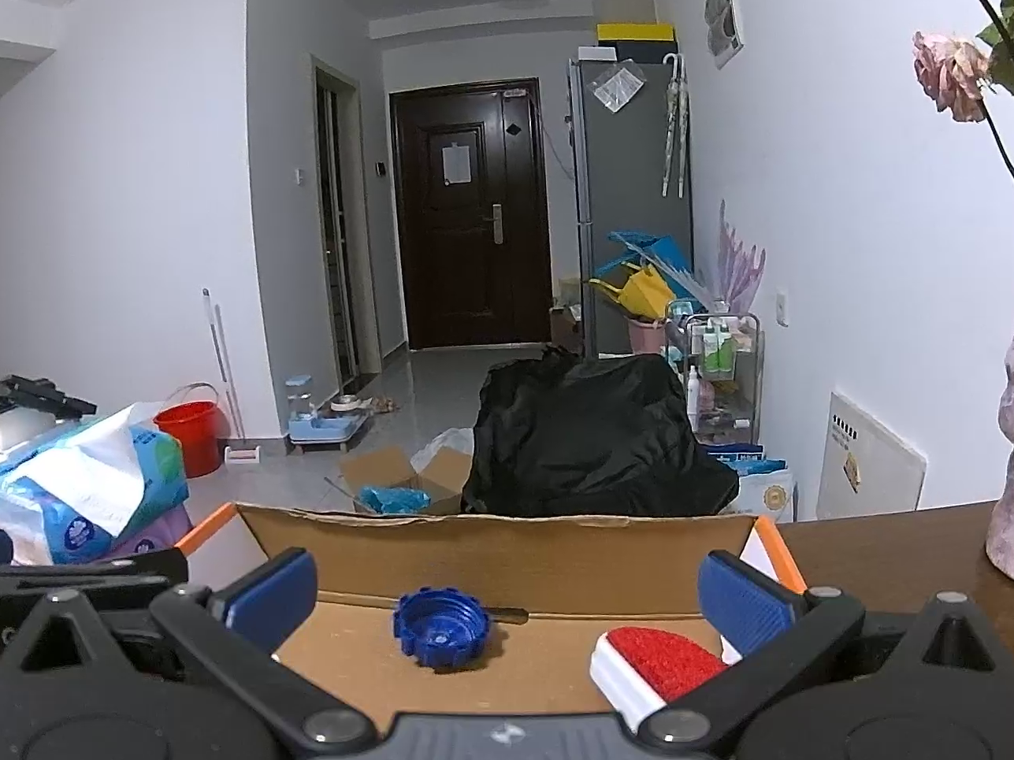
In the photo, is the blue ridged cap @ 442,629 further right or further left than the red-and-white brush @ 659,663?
left
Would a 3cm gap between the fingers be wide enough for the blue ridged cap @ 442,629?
no
